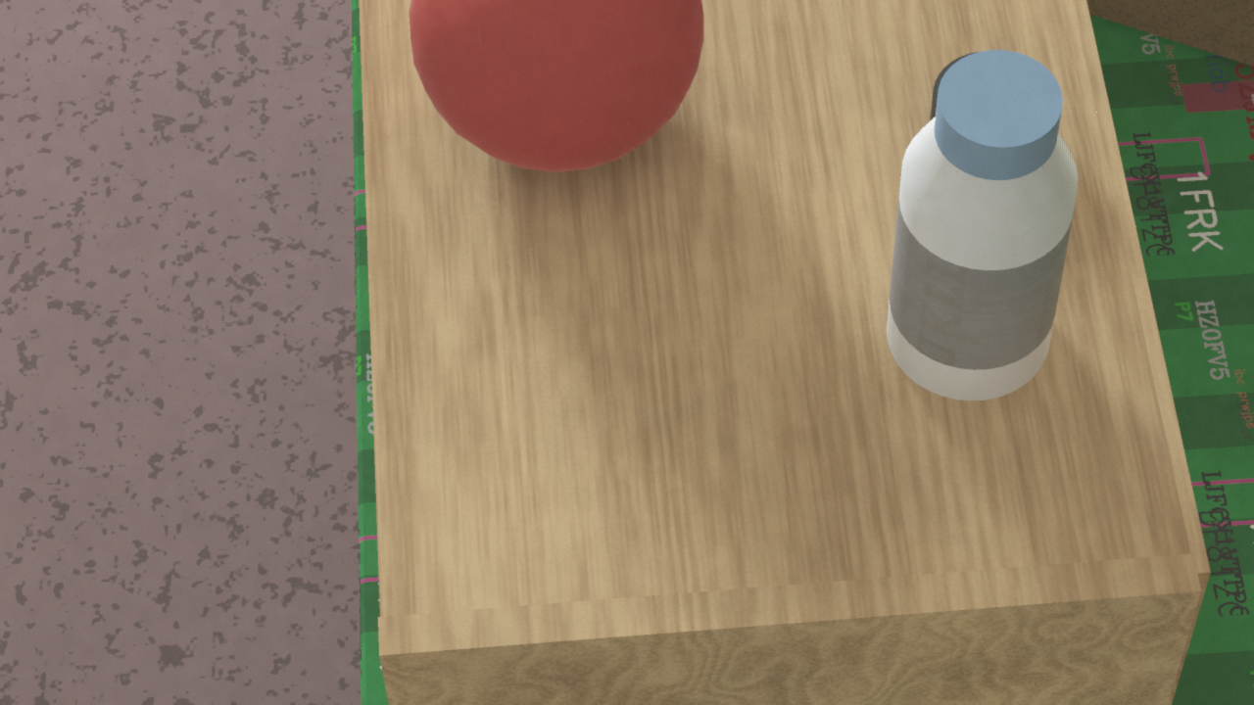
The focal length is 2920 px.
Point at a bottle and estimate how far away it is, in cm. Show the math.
Location: (982, 230)
Endpoints: (897, 215), (1069, 235)
Size in the image = √((1069 - 897)² + (235 - 215)²) = 173 px
Real size ≈ 4.3 cm
Distance from the camera = focal length · real size / size in the image = 2920 · 4.3 / 173 = 72.6 cm
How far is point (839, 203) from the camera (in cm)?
81.0
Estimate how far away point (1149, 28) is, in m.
1.189
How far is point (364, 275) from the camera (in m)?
1.134
